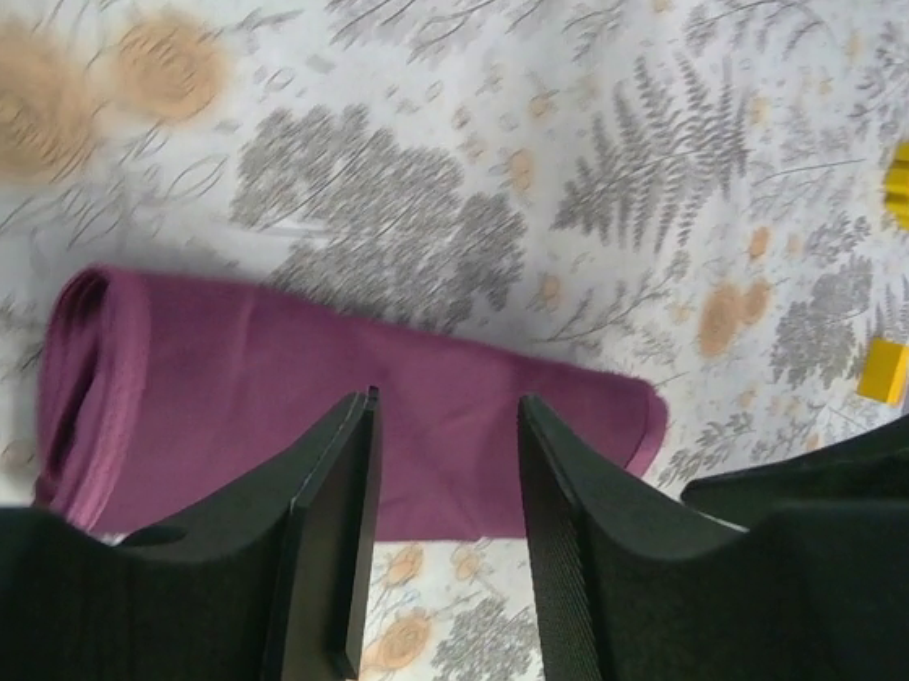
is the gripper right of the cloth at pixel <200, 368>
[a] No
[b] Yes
b
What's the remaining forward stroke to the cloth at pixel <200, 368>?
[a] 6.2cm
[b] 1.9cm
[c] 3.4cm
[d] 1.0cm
c
